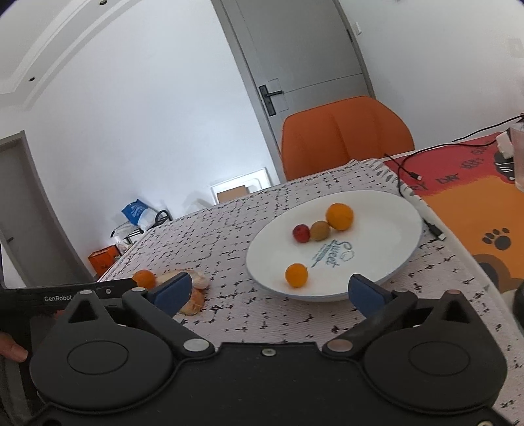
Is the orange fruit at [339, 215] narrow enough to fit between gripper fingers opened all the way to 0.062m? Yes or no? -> Yes.
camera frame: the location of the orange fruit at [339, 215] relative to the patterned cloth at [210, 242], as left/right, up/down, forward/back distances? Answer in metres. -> Right 0.196m, up 0.048m, back 0.134m.
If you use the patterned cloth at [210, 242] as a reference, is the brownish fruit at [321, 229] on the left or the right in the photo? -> Right.
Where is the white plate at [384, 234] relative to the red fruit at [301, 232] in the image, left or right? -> Right.
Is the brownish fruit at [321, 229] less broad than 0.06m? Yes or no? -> Yes.
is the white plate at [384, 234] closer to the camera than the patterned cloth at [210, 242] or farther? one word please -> Closer.
